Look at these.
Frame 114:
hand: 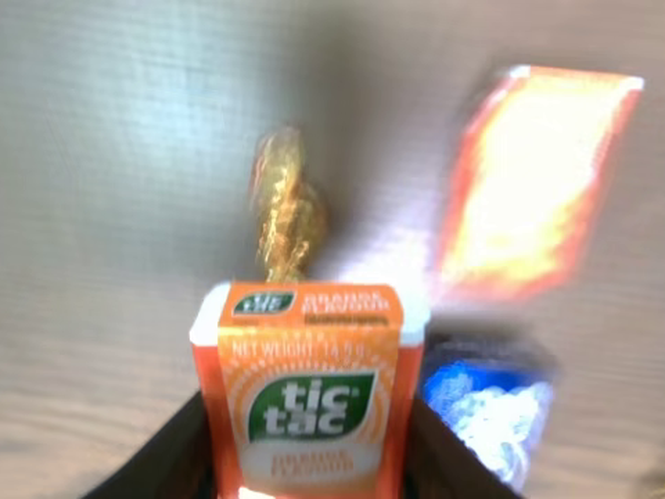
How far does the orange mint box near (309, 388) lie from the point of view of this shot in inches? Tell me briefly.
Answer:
Approximately 2.7 inches.
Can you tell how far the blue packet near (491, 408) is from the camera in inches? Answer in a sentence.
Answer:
It's roughly 6.6 inches from the lens.
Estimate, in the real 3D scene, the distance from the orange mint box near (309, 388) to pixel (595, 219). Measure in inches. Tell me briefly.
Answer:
Roughly 5.1 inches in a straight line.
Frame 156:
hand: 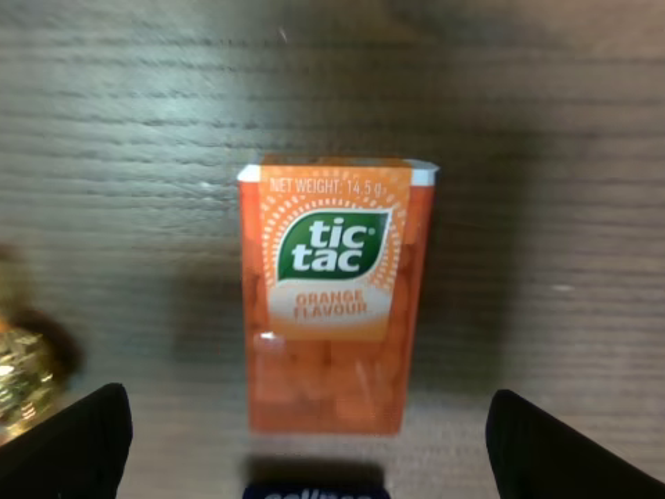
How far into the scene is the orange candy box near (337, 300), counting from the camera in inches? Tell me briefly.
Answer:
Looks like 3.7 inches.
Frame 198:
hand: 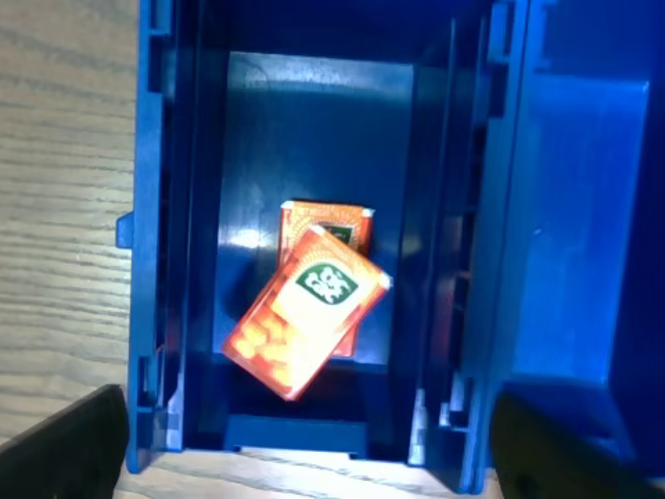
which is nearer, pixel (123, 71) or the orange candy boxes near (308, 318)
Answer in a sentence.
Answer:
The orange candy boxes near (308, 318) are closer to the camera.
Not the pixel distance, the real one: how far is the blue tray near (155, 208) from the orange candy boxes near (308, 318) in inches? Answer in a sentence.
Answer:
That's roughly 2.7 inches.
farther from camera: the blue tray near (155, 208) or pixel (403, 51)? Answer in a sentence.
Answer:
The farther one is pixel (403, 51).
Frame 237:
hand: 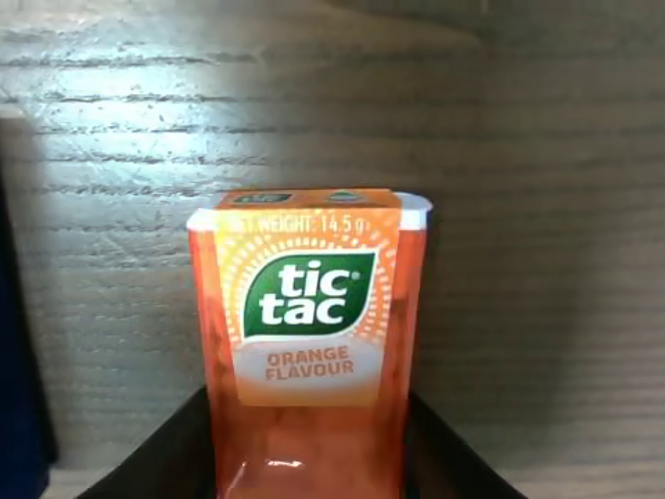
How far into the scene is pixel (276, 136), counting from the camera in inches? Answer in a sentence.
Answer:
The depth is 3.0 inches.
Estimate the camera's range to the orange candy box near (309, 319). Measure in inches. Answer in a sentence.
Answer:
The camera is 2.8 inches from the orange candy box near (309, 319).
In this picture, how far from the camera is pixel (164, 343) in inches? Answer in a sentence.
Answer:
It's about 3.4 inches away.
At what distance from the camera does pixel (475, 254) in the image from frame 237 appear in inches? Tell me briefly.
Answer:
Close to 3.5 inches.
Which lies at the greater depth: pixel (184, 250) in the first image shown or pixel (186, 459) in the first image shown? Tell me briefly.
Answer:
Pixel (184, 250) in the first image shown.
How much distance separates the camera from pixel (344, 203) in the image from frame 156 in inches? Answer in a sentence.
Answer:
I'd say 3.4 inches.
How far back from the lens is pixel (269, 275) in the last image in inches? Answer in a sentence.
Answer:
The camera is 2.7 inches from pixel (269, 275) in the last image.
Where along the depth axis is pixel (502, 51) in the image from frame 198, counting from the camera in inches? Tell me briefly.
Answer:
Depth: 4.4 inches.
